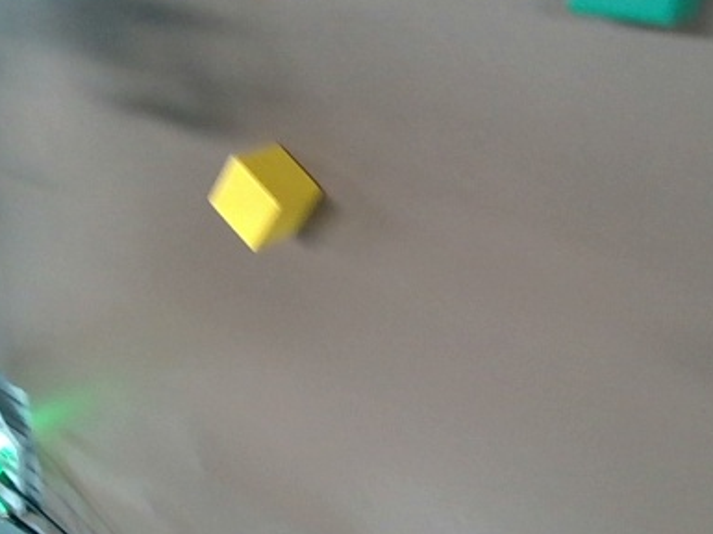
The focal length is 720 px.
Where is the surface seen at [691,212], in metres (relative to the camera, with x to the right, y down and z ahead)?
(0.183, -0.030, 0.393)

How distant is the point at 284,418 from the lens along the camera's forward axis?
0.65m

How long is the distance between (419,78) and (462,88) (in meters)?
0.03

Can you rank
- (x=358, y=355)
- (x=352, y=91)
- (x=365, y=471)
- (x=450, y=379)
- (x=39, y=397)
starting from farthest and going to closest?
(x=39, y=397)
(x=365, y=471)
(x=358, y=355)
(x=450, y=379)
(x=352, y=91)

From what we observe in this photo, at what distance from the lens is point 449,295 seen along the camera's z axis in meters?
0.50

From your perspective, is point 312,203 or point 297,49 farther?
point 312,203

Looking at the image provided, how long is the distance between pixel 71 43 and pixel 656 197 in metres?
0.51

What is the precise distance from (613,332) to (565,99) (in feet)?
0.47

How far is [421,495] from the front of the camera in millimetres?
581

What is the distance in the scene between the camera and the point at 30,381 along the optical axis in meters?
0.91

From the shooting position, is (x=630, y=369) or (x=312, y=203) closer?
(x=630, y=369)

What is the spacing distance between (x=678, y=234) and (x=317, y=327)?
28.8cm

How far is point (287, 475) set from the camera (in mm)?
671

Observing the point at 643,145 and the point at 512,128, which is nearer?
the point at 643,145

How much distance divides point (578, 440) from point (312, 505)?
0.943 feet

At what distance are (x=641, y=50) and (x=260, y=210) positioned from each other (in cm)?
26.1

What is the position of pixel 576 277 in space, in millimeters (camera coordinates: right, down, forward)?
(136, 7, 442)

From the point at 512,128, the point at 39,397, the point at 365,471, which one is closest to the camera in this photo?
the point at 512,128

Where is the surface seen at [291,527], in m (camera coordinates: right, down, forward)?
(-0.064, 0.257, 0.695)

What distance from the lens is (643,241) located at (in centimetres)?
41.3

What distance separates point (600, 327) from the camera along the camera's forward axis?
44.4 centimetres

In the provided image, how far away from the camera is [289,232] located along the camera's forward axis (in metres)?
0.57

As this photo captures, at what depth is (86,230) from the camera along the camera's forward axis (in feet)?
2.38
